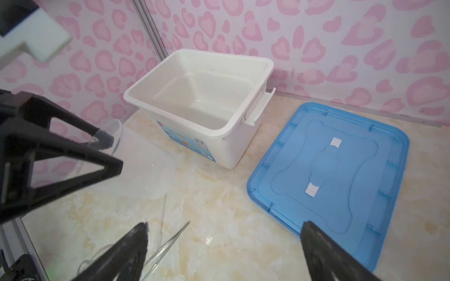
Camera view: the white bin @ (231,150) left or right of the gripper?
Answer: right
my fingertips and the blue lid @ (341,170), less than 20 centimeters apart? (yes/no)
Answer: no
Distance from the jaw tips to the white bin @ (231,150) along the approach axis? I need it in cm.
Answer: ~23.3 centimeters
